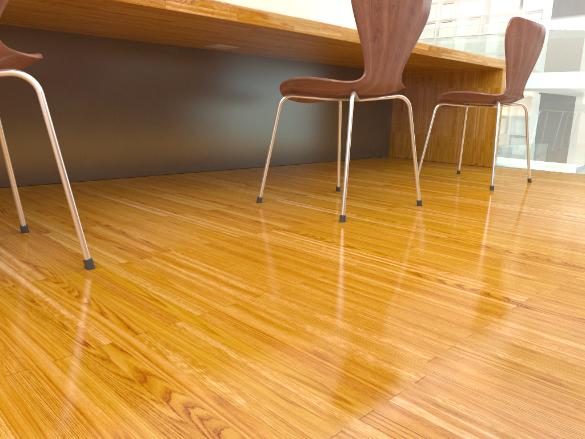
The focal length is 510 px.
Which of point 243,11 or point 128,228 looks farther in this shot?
point 243,11

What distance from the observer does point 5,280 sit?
0.89 meters

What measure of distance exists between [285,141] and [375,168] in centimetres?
51

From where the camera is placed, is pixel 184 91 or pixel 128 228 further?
pixel 184 91

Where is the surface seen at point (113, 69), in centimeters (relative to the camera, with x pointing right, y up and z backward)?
(-71, 60, -202)

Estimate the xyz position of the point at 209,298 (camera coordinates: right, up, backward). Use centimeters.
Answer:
(-14, -13, -84)

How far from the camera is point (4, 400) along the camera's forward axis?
0.54 meters

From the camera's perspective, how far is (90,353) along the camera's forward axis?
0.64 metres

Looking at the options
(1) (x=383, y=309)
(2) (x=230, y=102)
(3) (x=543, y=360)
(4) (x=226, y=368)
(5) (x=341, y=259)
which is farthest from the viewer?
(2) (x=230, y=102)

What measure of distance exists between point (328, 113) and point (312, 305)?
7.47 feet

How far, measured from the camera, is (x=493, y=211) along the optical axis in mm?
1652

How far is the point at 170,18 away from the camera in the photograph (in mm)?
1492

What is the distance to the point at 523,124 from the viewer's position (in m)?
2.94

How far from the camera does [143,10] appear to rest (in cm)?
138

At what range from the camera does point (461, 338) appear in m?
0.72

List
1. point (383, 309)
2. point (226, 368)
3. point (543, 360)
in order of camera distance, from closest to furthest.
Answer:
point (226, 368), point (543, 360), point (383, 309)

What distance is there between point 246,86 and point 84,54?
80cm

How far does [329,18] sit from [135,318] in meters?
11.0

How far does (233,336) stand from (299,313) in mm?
128

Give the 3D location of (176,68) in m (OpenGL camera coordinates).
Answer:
(-0.51, 0.66, -2.22)

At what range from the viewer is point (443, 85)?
10.2 feet

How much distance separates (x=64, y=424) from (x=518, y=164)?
2.98 metres

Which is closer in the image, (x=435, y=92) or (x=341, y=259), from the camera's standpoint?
(x=341, y=259)
